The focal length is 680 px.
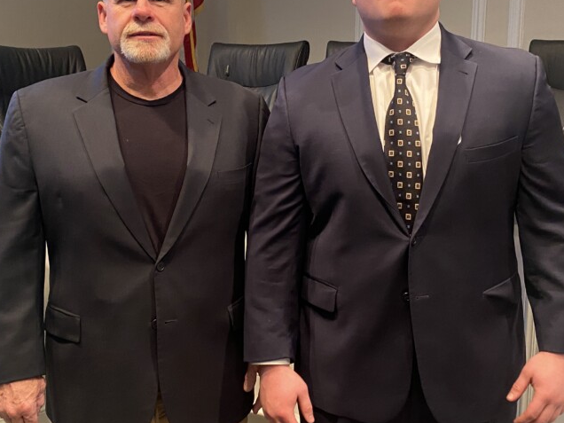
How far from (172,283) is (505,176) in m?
0.57

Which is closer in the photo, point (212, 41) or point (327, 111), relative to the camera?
point (327, 111)

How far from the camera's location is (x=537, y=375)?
3.44 feet

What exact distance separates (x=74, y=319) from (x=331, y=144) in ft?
1.78

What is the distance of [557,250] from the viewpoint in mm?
1044

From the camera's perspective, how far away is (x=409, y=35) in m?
1.06

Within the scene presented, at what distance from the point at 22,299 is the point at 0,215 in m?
0.15

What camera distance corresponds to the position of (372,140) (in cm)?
103

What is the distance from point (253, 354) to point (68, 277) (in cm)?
36

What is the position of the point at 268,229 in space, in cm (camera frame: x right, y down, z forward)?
(-2, 3, 110)

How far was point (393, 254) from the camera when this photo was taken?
3.39 ft

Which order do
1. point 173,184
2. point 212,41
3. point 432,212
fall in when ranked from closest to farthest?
point 432,212 < point 173,184 < point 212,41

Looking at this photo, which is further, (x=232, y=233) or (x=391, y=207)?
(x=232, y=233)

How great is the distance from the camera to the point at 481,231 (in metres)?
1.04

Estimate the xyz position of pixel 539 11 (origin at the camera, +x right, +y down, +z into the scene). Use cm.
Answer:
(143, -111, 377)

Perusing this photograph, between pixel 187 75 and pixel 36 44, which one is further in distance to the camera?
pixel 36 44

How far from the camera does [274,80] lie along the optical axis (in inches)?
125

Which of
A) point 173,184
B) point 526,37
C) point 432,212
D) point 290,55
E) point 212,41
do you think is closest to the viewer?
point 432,212

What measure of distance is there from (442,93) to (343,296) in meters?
0.34

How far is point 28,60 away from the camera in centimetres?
300

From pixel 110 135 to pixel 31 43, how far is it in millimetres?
3720

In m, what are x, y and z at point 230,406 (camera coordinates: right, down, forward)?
(-0.09, 0.35, 1.25)

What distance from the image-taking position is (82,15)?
476 cm
